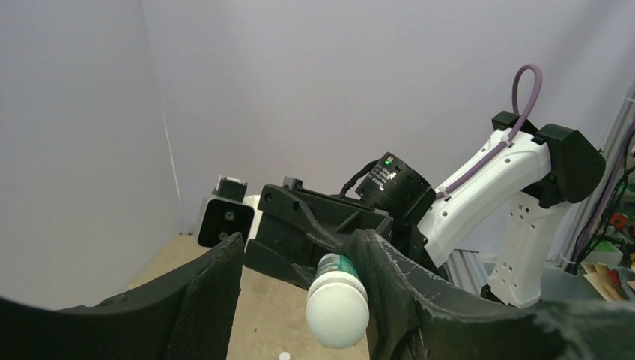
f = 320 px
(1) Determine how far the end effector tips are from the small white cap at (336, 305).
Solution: about 6.4cm
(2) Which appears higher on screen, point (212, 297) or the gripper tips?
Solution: the gripper tips
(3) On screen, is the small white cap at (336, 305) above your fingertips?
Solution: no
